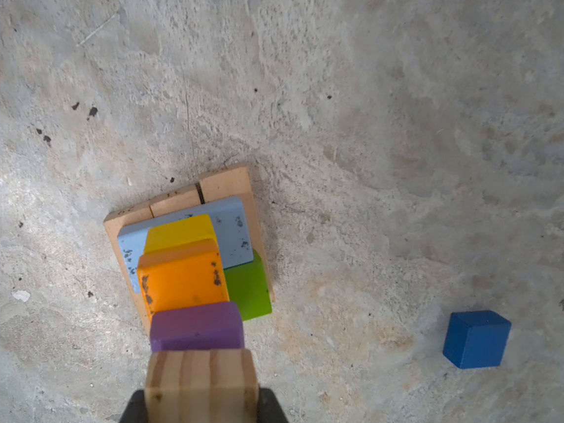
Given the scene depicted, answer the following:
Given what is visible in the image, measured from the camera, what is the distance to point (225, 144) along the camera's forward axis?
0.17 m

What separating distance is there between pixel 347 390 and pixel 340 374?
1.4cm

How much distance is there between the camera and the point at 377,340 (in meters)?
0.24

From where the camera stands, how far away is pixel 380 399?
0.25 m

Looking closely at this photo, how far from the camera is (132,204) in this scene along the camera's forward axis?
164mm

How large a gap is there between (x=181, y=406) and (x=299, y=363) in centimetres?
15.6

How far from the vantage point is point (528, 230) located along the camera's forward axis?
24.9cm

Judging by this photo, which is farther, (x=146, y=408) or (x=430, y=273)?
(x=430, y=273)

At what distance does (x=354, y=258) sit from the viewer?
0.22m

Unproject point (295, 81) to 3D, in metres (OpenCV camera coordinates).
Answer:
(0.004, -0.061, 0.177)

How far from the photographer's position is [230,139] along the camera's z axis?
17.3cm

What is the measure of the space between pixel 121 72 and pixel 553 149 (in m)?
0.25

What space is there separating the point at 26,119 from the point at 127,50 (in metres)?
0.06

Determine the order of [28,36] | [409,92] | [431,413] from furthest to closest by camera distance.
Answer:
[431,413]
[409,92]
[28,36]

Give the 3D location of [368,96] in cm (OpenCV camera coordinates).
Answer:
(4.2, -5.6, 19.2)

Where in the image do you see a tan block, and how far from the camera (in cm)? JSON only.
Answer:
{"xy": [201, 418], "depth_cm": 8.1}

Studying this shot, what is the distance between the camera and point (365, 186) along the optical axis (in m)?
0.20

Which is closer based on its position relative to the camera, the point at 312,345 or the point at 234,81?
the point at 234,81
